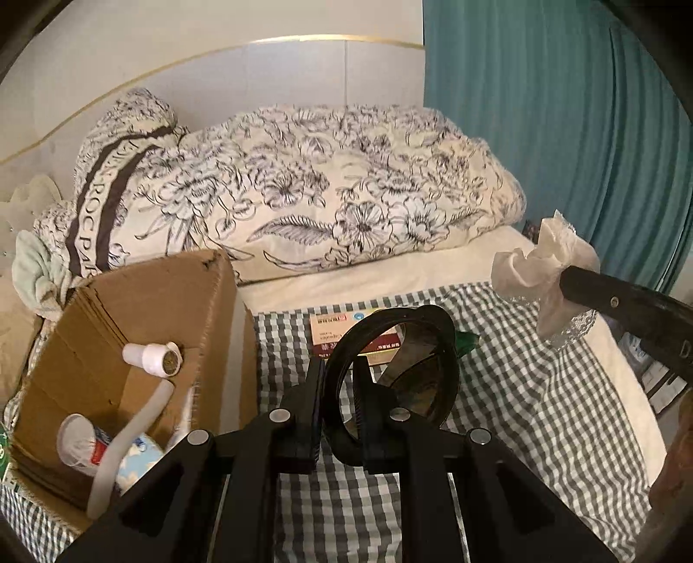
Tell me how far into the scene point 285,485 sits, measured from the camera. 21.2 cm.
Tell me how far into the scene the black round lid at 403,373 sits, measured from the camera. 12.1 cm.
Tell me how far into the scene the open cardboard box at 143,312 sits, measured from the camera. 27.9 cm.
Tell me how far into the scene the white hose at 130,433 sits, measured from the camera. 18.9 cm.
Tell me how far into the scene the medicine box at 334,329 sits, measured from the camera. 32.9 cm.
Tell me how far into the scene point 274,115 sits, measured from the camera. 52.5 cm.
